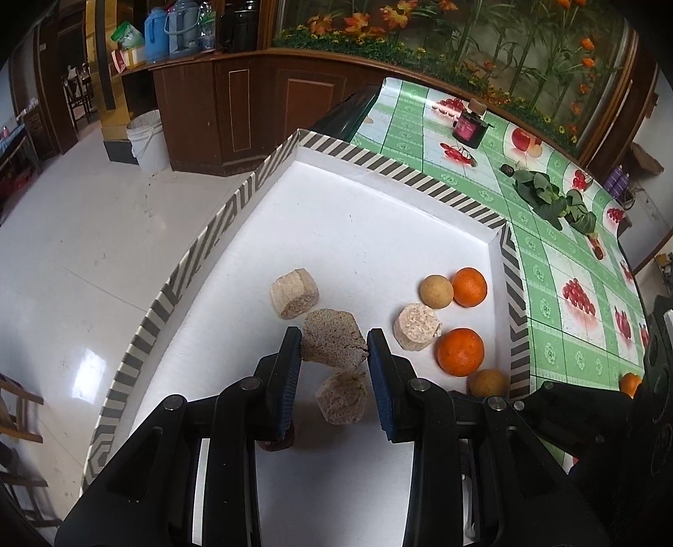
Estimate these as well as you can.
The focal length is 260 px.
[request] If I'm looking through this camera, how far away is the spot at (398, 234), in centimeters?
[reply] approximately 21.7 cm
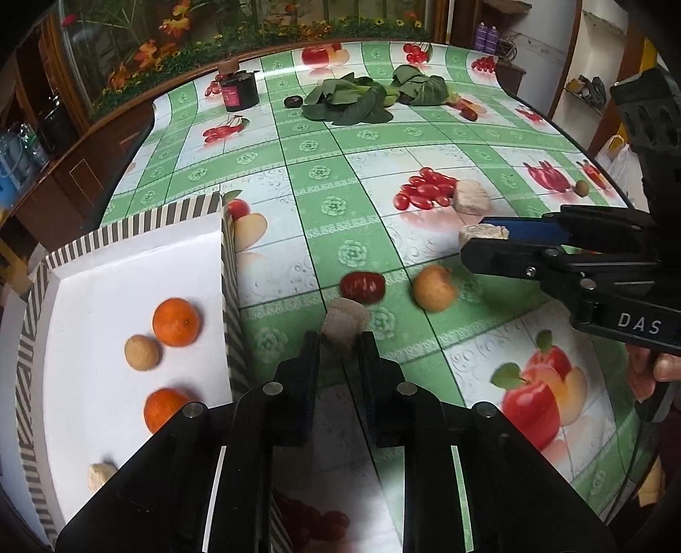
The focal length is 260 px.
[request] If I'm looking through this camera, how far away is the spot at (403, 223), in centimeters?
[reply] approximately 19.6 cm
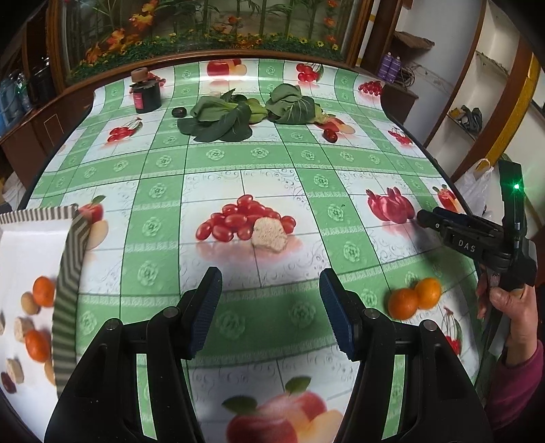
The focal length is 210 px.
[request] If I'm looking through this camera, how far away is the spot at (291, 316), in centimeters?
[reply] approximately 16.0 cm
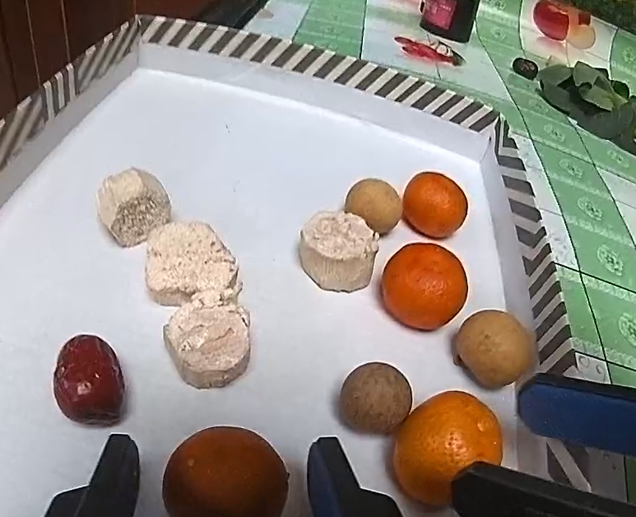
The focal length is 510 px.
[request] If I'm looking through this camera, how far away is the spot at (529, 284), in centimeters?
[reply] approximately 20.3 cm
